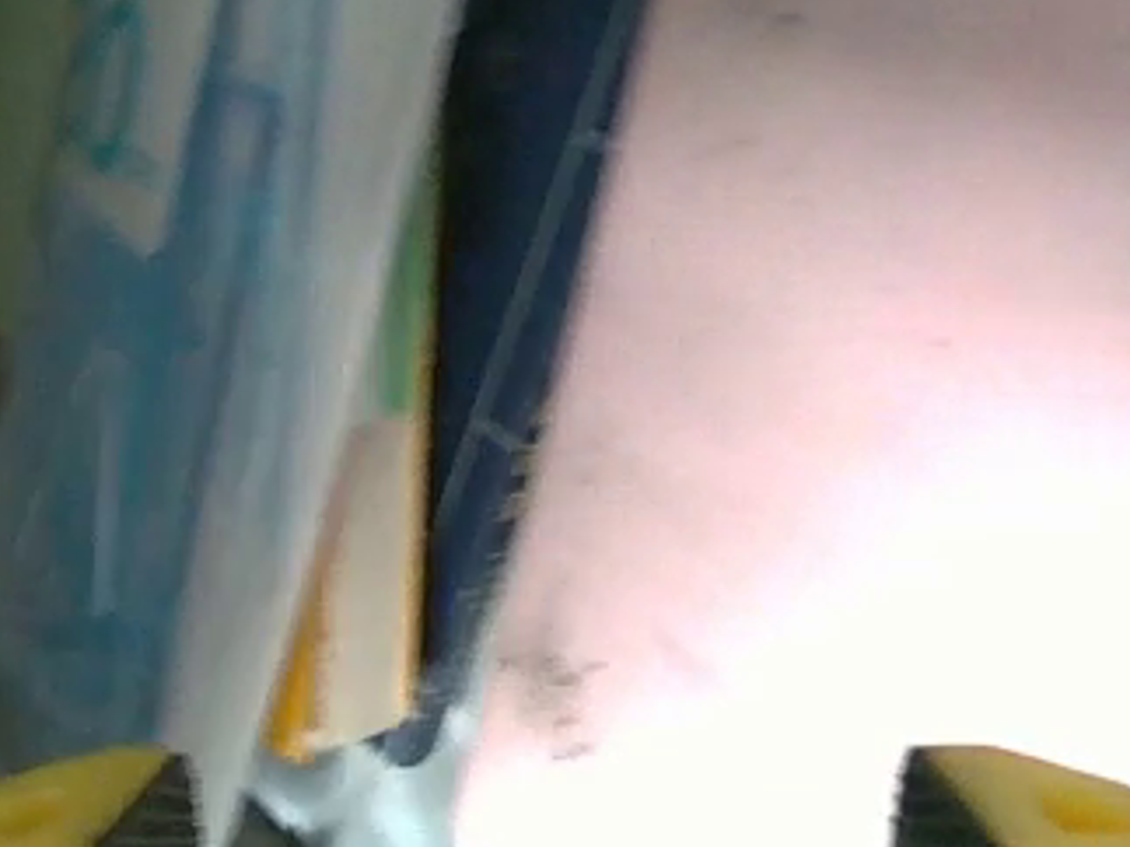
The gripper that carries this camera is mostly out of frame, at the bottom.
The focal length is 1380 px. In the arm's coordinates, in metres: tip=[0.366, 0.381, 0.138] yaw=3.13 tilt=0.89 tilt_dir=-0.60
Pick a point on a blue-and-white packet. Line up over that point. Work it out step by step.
Blue-and-white packet: at (208, 36)
Where the gripper would land: (1028, 631)
Error right in the picture ~ -0.088 m
Error up in the picture ~ 0.068 m
Picture right, in the arm's axes = (cos(yaw), sin(yaw)) = (cos(3.13), sin(3.13)) = (-1.000, 0.012)
Picture up, in the arm's axes = (-sin(yaw), cos(yaw)) = (-0.012, -1.000)
Move = error right * picture right + error up * picture up = -0.088 * (-1.000, 0.012) + 0.068 * (-0.012, -1.000) = (0.087, -0.069) m
Target = tip + move = (0.366, 0.381) + (0.087, -0.069) = (0.453, 0.312) m
Distance to move = sqrt(0.087**2 + (-0.069)**2) = 0.111 m
Already lined up (within 0.02 m)? 0.111 >= 0.02, so no
